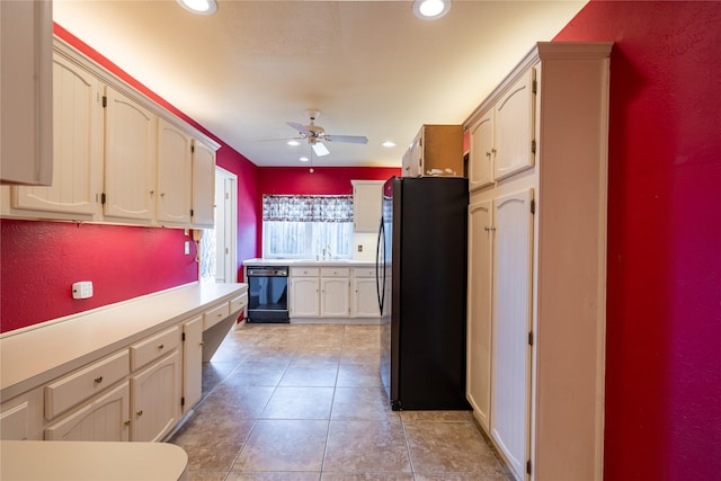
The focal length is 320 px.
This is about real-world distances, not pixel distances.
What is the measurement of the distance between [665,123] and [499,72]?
1.40m

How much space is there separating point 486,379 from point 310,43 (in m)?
2.35

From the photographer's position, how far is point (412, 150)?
8.92ft

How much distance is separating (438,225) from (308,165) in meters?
3.42

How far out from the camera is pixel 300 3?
1.64 metres

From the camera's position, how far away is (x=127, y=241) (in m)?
2.31

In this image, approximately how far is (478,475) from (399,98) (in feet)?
8.91

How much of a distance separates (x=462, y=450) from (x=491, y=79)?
2582 millimetres

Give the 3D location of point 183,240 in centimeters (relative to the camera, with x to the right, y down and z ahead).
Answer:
(-169, 0, 304)

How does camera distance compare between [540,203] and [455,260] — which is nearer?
[540,203]

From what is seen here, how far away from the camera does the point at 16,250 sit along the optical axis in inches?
61.7

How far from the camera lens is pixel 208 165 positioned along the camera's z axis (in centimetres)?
296

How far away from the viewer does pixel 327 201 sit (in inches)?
208

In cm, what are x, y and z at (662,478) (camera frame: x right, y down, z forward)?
(111, 87, 117)

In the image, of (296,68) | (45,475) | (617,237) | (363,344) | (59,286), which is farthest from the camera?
(363,344)

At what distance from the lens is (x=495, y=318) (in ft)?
6.09

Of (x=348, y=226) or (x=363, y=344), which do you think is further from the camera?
(x=348, y=226)

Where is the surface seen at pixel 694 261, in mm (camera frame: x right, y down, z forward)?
(1094, 70, 1041)

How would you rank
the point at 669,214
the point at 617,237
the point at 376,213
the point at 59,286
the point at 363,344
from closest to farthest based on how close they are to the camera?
the point at 669,214 < the point at 617,237 < the point at 59,286 < the point at 363,344 < the point at 376,213

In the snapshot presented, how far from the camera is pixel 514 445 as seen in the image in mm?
1615

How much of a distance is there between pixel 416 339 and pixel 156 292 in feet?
7.04

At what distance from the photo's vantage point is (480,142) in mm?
2051

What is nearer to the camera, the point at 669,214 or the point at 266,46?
the point at 669,214
